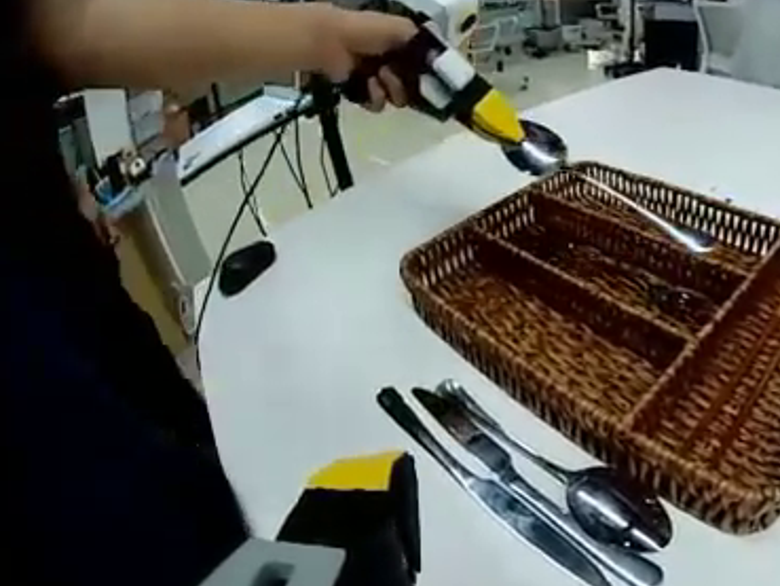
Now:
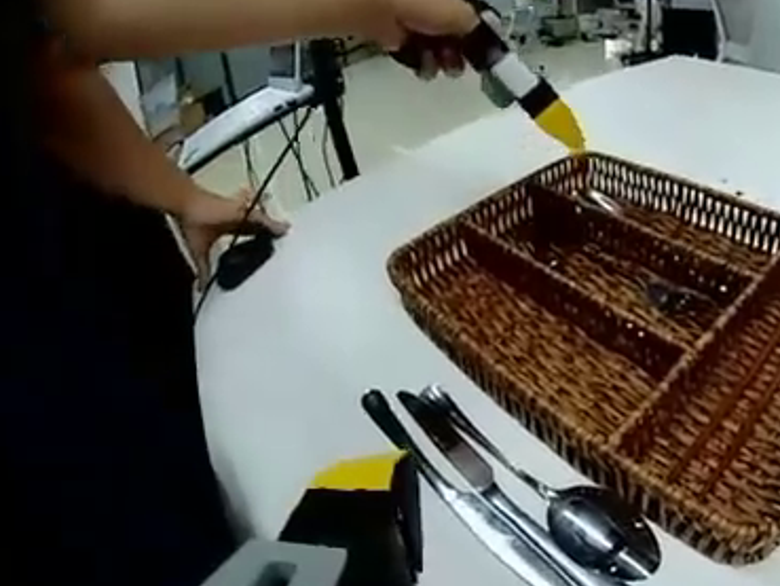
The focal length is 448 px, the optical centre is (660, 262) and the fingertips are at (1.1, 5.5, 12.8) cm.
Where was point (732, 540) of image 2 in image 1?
[740, 505]
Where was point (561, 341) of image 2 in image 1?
[569, 337]
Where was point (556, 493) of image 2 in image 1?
[571, 475]
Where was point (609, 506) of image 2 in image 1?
[622, 485]
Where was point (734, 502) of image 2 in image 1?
[737, 477]
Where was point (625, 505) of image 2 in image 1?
[637, 483]
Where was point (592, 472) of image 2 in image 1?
[606, 454]
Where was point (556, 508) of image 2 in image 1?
[572, 489]
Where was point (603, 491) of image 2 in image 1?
[616, 471]
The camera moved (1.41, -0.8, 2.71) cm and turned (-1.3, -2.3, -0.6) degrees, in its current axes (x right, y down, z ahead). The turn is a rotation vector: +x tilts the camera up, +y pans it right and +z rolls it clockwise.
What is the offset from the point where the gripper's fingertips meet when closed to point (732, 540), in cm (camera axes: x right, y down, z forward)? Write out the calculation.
Match in image 1: (740, 505)
Lens distortion: too large to triangulate
Estimated depth ≈ 17.4 cm
Right of the camera ≈ 3.3 cm
Down from the camera ≈ 12.7 cm
From the fingertips = (right, down, depth) − fingertips = (3.3, 12.7, 17.4) − (1.1, 5.5, 12.8) = (2.2, 7.2, 4.6) cm
Would closing now pinch that exact spot? no
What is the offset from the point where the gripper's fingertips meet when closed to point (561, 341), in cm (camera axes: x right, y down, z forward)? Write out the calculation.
Match in image 1: (569, 337)
Lens distortion: small
Corrected for the turn = (569, 337) rotated by (1.3, 2.3, 0.6) degrees = (587, 325)
Parallax in x = 587 − 561 = 26 px
Pixels from centre = 587 − 660 = -73 px
Depth = (focal length × move right − pixels from centre × move ahead) ÷ parallax = (448 × 1.41 − (-73) × 2.71) ÷ 26 = (631.68 − (-197.83)) ÷ 26 = 829.51 ÷ 26 = 31.9 cm
Right of the camera ≈ -7.3 cm
Down from the camera ≈ 5.8 cm
From the fingertips = (right, down, depth) − fingertips = (-7.3, 5.8, 31.9) − (1.1, 5.5, 12.8) = (-8.4, 0.3, 19.1) cm
Would closing now pinch that exact spot? no
